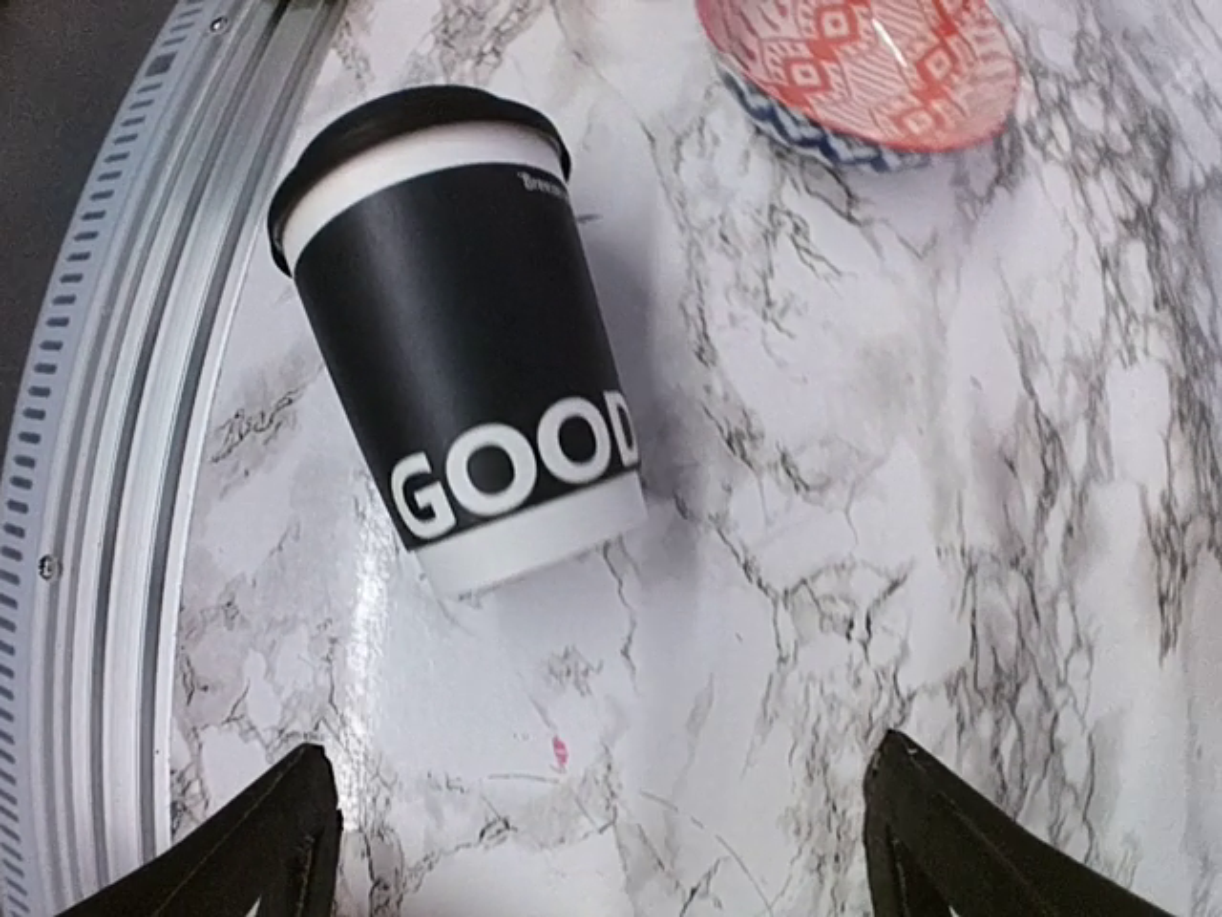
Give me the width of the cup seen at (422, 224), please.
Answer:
6.8 cm
